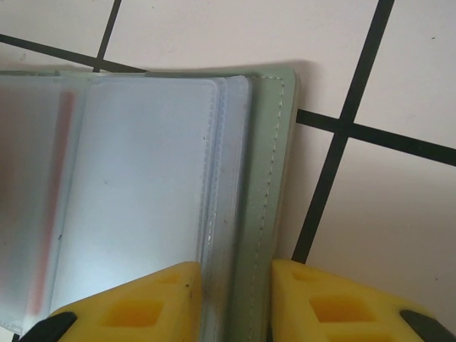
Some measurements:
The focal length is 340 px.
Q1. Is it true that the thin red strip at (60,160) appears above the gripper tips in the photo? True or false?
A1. true

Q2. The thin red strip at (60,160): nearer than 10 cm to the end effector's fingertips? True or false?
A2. true

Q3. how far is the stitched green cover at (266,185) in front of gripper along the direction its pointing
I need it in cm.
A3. 0.9 cm

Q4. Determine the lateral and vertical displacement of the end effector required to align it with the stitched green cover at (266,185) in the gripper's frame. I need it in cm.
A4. 0.8 cm to the right / 2.4 cm up

